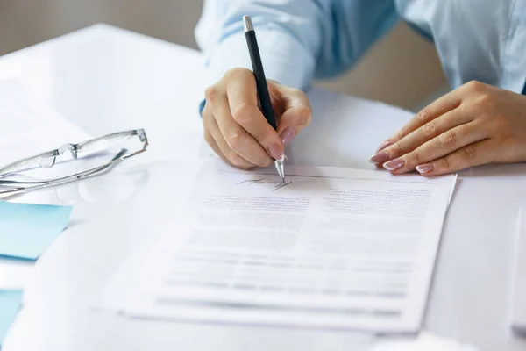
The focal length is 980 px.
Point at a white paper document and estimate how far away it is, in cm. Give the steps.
Pixel: (295, 249)
Edge pixels: (122, 268), (437, 236)
Size in the image = √((437 − 122)² + (268 − 236)²) = 317 px
Physical size ≈ 21.4 cm
Depth = focal length × physical size ÷ size in the image = 980 × 21.4 ÷ 317 = 66.2 cm
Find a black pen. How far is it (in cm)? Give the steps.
Pixel: (260, 82)
Edge pixels: (245, 16), (283, 181)
Size in the image = √((283 − 245)² + (181 − 16)²) = 169 px
Physical size ≈ 13.2 cm
Depth = focal length × physical size ÷ size in the image = 980 × 13.2 ÷ 169 = 76.5 cm
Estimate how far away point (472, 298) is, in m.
0.624
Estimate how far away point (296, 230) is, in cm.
67.8
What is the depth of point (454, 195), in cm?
72.0
